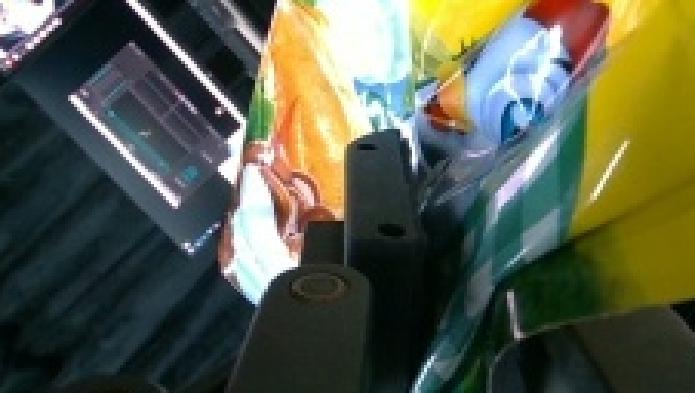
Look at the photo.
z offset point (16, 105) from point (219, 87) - 46cm.
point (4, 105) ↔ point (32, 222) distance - 43cm.
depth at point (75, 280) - 255cm.
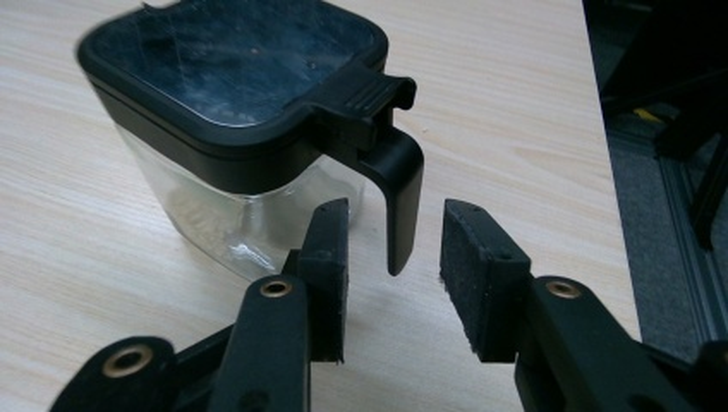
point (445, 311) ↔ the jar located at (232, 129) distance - 11cm.
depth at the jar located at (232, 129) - 9cm.
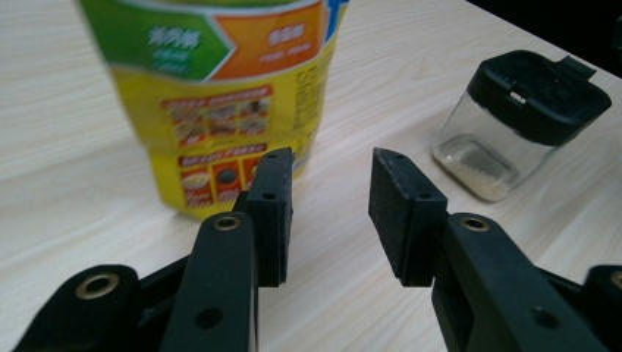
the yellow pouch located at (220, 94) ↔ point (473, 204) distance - 21cm.
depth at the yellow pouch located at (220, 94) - 14cm.
